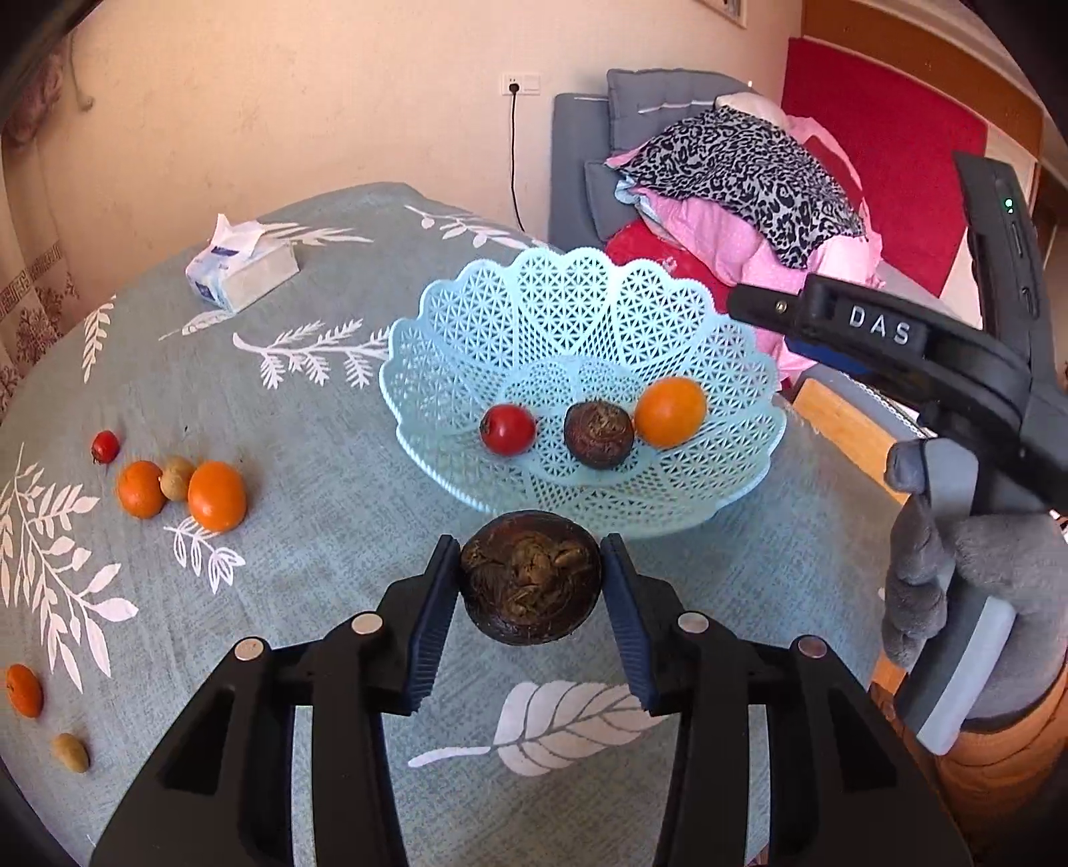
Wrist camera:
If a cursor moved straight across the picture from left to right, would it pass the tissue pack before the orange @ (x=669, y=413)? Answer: yes
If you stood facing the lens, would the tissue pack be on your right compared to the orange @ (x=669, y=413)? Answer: yes
